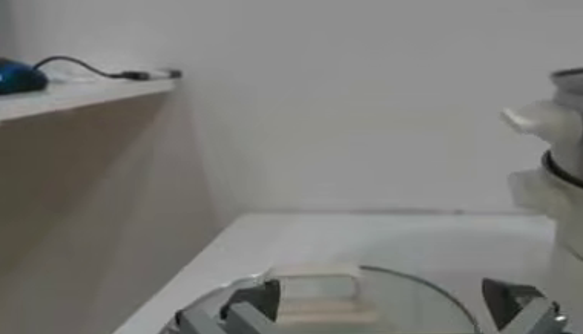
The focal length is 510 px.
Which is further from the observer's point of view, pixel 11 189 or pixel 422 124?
pixel 11 189

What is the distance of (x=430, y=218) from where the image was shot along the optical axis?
0.709 meters

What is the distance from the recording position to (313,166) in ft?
2.498

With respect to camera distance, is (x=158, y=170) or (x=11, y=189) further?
(x=11, y=189)

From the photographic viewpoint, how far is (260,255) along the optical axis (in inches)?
25.13

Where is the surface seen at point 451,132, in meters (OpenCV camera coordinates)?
(0.230, -0.049, 0.699)

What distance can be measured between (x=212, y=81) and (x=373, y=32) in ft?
0.820

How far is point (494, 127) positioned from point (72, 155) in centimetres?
65.8

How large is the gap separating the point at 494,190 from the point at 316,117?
11.07 inches

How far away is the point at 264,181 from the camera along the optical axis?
78.7cm

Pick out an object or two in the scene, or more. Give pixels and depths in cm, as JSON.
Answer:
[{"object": "lid", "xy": [321, 305], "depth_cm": 42.0}]

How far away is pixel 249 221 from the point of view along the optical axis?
759mm

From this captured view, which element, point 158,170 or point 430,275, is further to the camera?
point 158,170

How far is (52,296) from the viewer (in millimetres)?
929

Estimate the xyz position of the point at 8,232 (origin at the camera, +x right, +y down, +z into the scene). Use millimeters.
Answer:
(-476, 111, 919)

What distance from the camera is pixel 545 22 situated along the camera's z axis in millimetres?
635

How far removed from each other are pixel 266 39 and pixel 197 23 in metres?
0.106

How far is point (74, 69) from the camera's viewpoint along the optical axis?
795 mm
